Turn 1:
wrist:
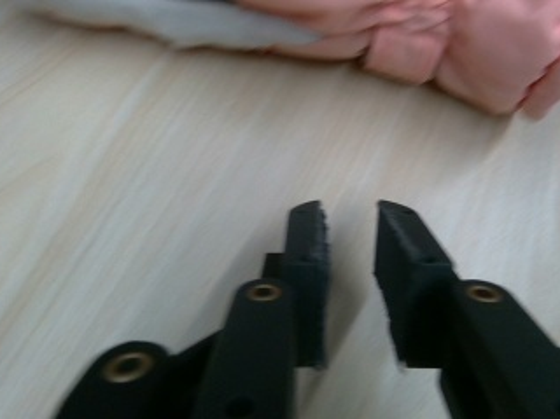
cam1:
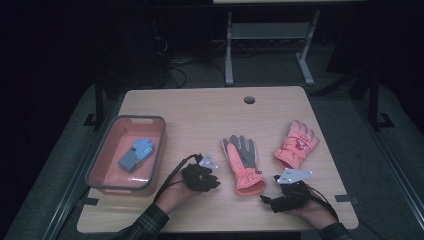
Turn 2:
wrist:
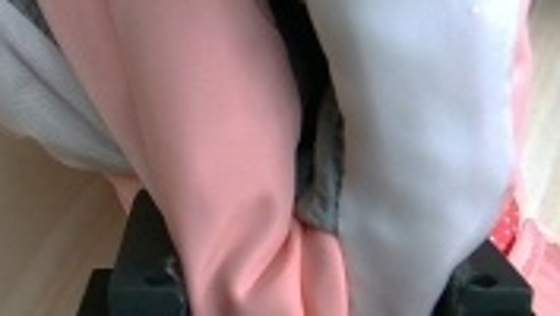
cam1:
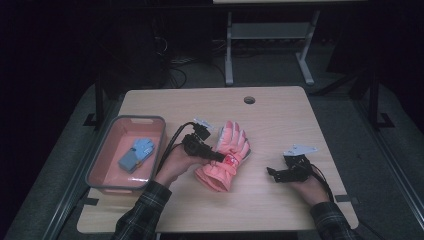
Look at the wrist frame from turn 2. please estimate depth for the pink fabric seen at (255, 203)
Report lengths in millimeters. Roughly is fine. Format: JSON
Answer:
{"estimate_mm": 77}
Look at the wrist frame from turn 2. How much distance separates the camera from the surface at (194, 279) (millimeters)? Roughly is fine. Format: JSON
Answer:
{"estimate_mm": 77}
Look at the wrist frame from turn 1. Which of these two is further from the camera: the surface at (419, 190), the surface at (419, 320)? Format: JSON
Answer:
{"estimate": "surface at (419, 190)"}
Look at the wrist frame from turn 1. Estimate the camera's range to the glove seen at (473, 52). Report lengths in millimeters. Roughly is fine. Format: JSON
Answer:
{"estimate_mm": 112}
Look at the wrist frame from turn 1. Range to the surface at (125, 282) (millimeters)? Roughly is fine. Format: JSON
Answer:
{"estimate_mm": 121}
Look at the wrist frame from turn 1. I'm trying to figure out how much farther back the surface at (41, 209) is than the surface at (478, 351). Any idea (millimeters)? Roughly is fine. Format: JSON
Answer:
{"estimate_mm": 73}
